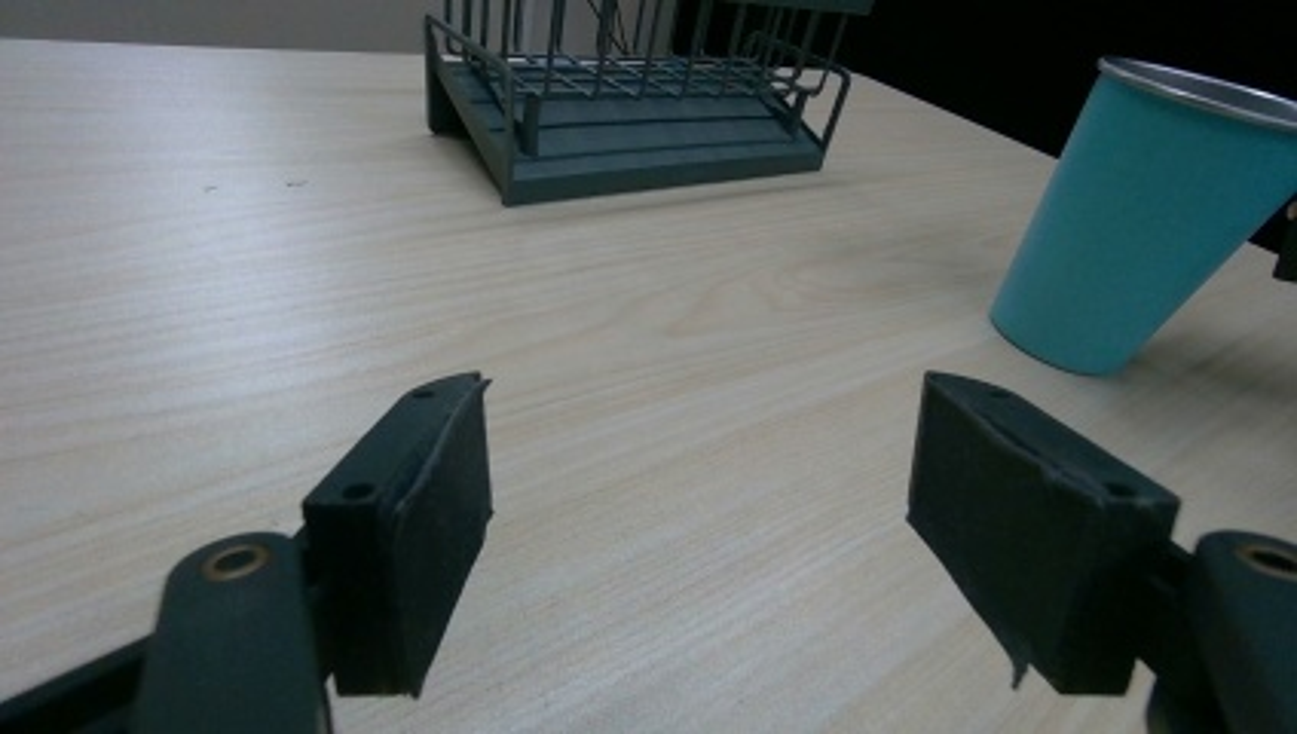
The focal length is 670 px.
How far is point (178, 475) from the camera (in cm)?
16.4
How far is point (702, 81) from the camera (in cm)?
42.4
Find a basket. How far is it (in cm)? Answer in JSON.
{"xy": [643, 93], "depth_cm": 38.3}
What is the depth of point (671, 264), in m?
0.299
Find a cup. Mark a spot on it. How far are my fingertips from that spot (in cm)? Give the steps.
Where the fingertips would meet: pixel (705, 411), depth ≈ 11.4 cm
Cup: pixel (1142, 215), depth ≈ 24.6 cm
Ahead = object depth - fingertip depth = 24.6 - 11.4 = 13.2 cm
Right of the fingertips ≈ 17.5 cm
Down from the fingertips ≈ -6.4 cm
Total distance = √(ahead² + right² + down²) = √(13.2² + 17.5² + (-6.4)²) = 22.8 cm
